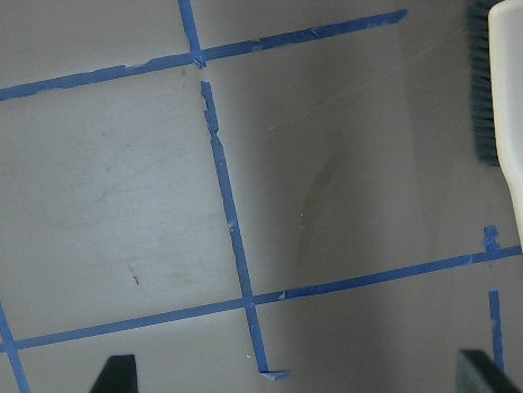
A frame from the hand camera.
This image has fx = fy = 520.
**Based on the wrist camera, what up or down move of the end effector aligns it with the brush handle @ (514, 58) (centimeters)? Roughly is fine. Write numbers in words.**
Up: thirteen centimetres.

**How far forward along the gripper's pointing direction does the brush handle @ (514, 58) sit relative to the gripper's fingertips (centimeters)? Roughly is fine. Write numbers in words.**
Twenty-seven centimetres.

